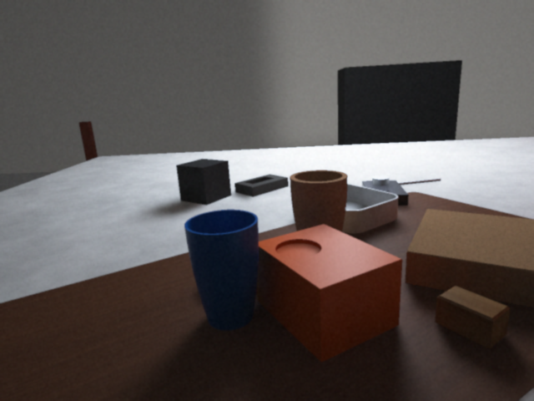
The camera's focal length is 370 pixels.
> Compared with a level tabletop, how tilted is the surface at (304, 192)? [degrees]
88
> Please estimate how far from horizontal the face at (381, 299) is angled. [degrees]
90
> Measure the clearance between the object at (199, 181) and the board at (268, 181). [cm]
1.6
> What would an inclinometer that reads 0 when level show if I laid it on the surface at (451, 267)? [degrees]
90
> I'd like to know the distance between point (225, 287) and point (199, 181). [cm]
33.5
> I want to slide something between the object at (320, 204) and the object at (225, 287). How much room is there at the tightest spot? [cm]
9.0
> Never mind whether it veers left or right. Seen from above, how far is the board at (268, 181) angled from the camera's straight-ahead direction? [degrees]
49
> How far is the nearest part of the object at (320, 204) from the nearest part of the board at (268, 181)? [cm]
20.1
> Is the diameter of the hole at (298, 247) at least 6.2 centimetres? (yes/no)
no
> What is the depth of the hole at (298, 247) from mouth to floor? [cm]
0.4
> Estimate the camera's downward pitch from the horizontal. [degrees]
17
